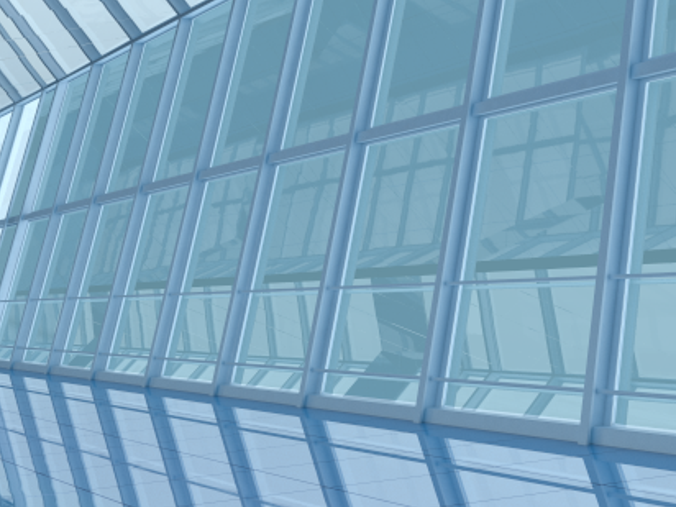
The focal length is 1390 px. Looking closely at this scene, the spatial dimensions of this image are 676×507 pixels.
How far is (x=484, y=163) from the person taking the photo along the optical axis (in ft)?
135

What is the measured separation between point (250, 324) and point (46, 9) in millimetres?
19746

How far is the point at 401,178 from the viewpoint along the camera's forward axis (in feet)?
126

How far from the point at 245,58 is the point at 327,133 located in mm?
2992

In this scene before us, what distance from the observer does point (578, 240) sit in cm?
4342

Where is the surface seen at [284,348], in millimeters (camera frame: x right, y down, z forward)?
(-1265, 2067, 34791)

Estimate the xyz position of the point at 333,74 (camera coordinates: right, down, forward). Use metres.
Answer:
(-0.09, -4.71, 38.21)

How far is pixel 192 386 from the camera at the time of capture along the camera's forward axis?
1509 centimetres

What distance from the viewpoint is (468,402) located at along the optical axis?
130 ft

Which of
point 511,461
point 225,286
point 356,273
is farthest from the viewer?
point 356,273

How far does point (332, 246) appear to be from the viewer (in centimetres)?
1282

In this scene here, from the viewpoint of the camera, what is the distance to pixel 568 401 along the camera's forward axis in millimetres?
42651

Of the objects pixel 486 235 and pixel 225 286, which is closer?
pixel 225 286

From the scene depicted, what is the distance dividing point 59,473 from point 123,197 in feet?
33.6

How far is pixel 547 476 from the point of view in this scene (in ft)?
25.8

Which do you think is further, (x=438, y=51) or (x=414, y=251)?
(x=438, y=51)

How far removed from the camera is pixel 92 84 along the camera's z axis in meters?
22.2

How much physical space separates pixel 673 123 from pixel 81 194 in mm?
20276

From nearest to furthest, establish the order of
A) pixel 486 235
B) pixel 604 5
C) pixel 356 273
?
pixel 356 273 < pixel 486 235 < pixel 604 5

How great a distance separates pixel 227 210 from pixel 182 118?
303 centimetres

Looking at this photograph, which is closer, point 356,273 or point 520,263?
point 356,273

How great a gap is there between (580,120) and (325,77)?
1008 cm

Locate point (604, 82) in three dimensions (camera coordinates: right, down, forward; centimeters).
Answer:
(183, -114, 968)
